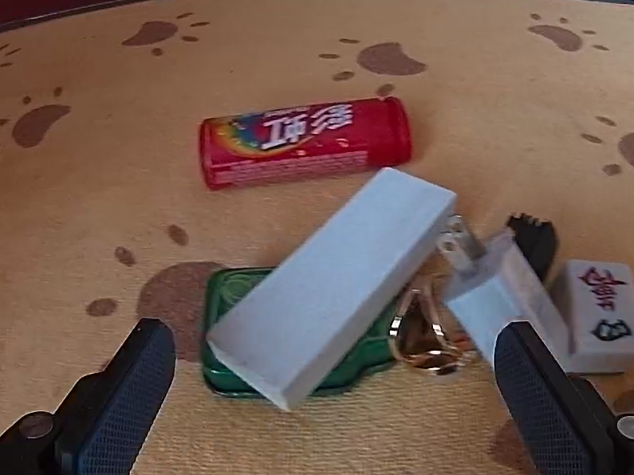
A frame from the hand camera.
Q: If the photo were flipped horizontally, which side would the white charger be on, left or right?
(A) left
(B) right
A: A
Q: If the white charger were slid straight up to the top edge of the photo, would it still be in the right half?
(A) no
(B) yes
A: B
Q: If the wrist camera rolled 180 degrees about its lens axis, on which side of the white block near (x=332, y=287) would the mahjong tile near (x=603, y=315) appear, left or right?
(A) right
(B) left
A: B
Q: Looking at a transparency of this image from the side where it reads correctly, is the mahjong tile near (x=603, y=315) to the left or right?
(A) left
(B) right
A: B
